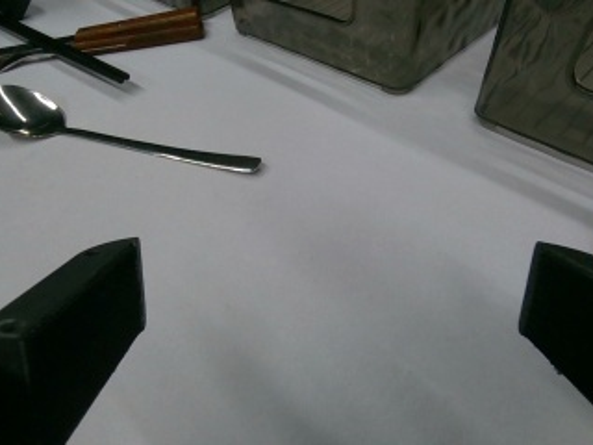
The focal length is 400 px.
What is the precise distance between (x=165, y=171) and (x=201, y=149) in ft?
0.072

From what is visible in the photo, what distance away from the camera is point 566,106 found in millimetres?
168

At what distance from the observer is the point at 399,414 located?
0.392ft

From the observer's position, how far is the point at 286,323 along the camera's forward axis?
0.468ft

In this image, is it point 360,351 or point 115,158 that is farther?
point 115,158

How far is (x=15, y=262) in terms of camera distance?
17.5 centimetres

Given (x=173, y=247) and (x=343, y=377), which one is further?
(x=173, y=247)

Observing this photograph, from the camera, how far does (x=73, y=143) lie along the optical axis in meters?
0.227

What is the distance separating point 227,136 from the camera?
0.215 meters

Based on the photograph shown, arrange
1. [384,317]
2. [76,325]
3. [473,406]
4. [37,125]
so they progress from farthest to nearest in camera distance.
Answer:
[37,125], [384,317], [473,406], [76,325]

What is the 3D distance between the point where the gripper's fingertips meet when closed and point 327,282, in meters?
0.043

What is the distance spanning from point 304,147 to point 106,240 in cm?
10.3

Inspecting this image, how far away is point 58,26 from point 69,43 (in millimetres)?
60

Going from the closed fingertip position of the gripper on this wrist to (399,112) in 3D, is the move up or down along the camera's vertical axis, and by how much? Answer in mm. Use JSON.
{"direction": "up", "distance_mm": 65}

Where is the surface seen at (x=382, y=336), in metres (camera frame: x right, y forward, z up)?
(0.029, 0.136, -0.038)

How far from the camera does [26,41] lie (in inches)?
12.72

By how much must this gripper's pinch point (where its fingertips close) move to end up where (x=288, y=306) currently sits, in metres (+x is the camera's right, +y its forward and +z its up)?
(-0.010, 0.034, -0.024)

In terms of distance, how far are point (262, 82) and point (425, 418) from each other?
20.1 cm

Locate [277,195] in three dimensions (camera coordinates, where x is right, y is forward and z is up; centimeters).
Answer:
(-0.9, 18.3, 1.2)

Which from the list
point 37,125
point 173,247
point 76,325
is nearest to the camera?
point 76,325

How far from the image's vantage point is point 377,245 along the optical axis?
16.0 cm

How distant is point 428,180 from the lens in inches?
7.06

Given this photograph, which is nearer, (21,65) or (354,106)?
(354,106)

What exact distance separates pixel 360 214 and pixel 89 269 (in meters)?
0.117

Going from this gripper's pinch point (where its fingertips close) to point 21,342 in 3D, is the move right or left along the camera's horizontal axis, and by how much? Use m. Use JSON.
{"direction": "left", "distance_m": 0.046}

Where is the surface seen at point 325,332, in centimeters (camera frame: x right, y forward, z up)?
(1.0, 13.9, -3.8)

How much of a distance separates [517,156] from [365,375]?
0.409 ft
